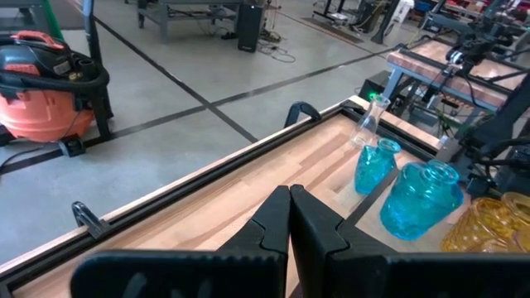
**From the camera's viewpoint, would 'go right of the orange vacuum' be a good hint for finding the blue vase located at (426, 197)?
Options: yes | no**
yes

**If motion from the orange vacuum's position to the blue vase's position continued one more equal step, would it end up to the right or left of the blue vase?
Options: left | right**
right

